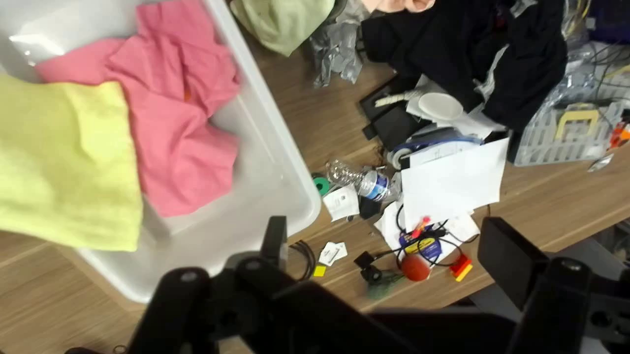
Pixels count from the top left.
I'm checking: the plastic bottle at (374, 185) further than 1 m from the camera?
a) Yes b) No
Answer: b
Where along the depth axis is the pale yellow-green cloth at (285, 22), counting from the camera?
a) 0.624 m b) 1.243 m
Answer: a
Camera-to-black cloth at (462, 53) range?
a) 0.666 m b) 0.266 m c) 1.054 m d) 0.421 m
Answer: a
